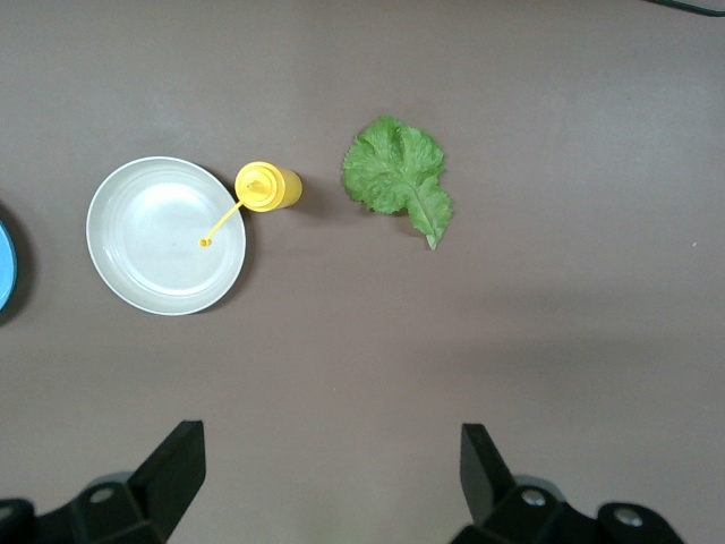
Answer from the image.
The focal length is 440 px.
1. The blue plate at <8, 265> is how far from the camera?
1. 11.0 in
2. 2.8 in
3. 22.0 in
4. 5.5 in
3.
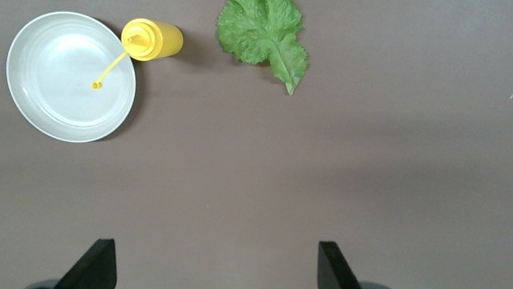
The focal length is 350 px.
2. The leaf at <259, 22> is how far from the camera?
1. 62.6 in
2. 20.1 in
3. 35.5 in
2.
